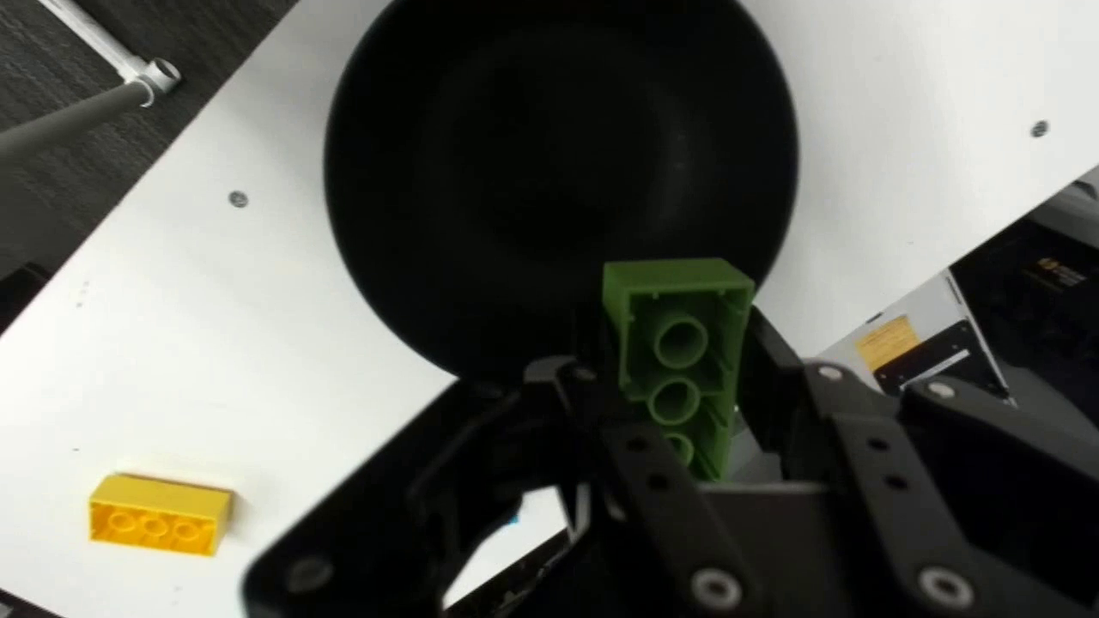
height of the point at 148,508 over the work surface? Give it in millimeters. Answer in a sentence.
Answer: It's 23 mm up.
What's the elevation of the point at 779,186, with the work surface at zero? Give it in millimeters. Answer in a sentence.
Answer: Its height is 61 mm.
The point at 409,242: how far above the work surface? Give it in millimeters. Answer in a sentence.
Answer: Its height is 34 mm.
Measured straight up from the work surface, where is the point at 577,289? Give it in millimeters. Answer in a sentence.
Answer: It's 18 mm up.
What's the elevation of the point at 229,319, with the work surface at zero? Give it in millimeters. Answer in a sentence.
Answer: Its height is 0 mm.
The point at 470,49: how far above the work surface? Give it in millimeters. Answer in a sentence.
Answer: Its height is 18 mm.
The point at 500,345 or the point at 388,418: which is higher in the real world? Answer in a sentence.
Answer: The point at 500,345 is higher.
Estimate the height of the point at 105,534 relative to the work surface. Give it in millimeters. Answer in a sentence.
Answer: Its height is 23 mm.
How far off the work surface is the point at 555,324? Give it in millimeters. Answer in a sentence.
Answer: It's 32 mm up.
